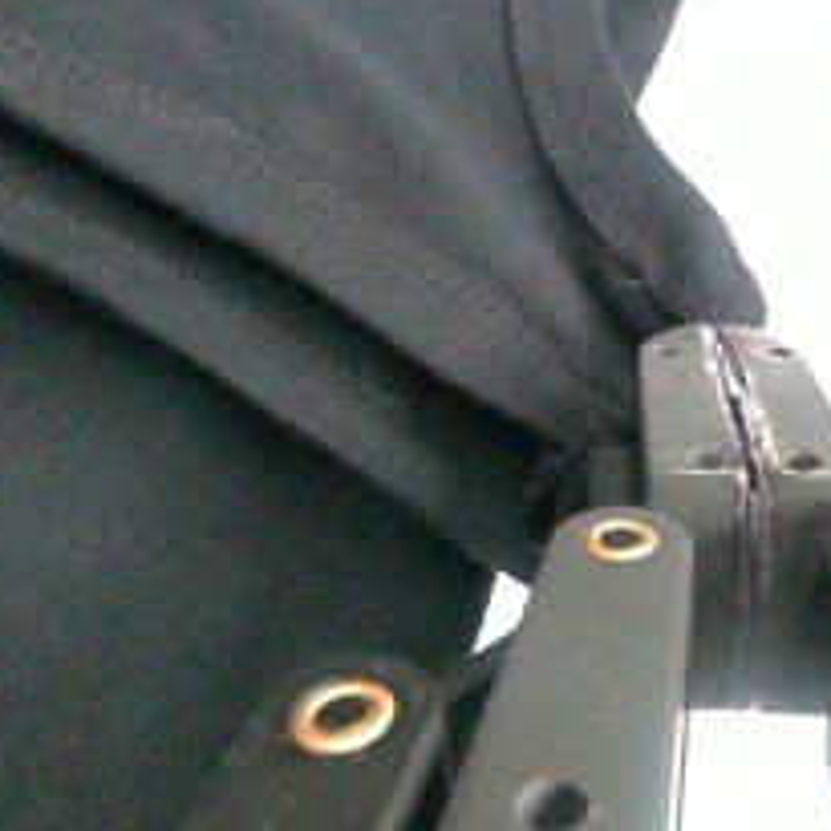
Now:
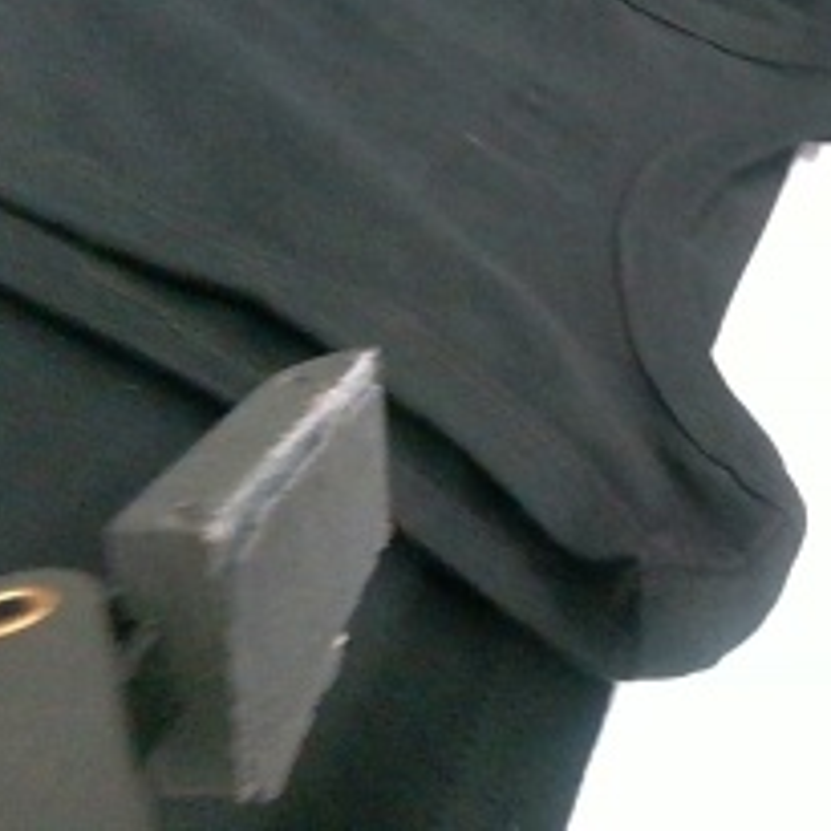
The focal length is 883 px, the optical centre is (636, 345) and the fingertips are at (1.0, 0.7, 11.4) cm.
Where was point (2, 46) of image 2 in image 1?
out of view
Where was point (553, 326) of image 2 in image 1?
[424, 116]
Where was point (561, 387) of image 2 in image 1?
[438, 191]
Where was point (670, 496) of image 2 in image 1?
[590, 320]
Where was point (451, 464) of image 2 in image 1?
[283, 295]
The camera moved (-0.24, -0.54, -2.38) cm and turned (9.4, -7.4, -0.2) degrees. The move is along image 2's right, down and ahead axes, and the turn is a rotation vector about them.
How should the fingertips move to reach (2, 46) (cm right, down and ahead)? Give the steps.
In image 1: out of view, so can't triangulate
Estimated depth ≈ 16.0 cm
Right of the camera = (x - centre x) × depth / focal length = (2 - 636) × 16.0 / 883 = -11.5 cm
Down from the camera = (y - centre y) × depth / focal length = (46 - 345) × 16.0 / 883 = -5.4 cm
Offset = (right, down, depth) - fingertips = (-11.5, -5.4, 16.0) - (1.0, 0.7, 11.4) = (-12.5, -6.1, 4.6) cm
Between the fingers? no
